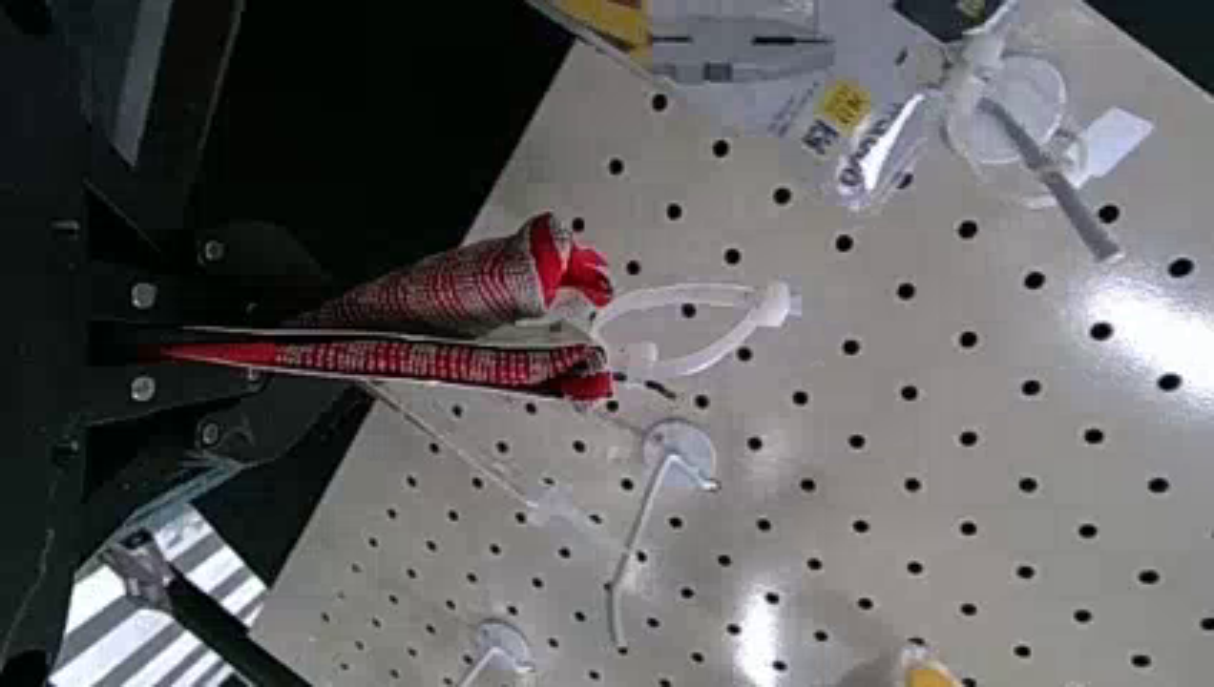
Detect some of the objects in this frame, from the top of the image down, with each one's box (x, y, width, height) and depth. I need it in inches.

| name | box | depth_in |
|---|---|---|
| clear blister package | [530, 0, 409, 212] | 5.6 |
| white pegboard | [258, 3, 956, 684] | 9.4 |
| yellow object | [819, 80, 54, 55] | 5.7 |
| white pegboard hook | [364, 384, 254, 168] | 12.3 |
| white pegboard hook | [607, 421, 112, 226] | 10.9 |
| white pegboard hook | [458, 621, 77, 66] | 13.9 |

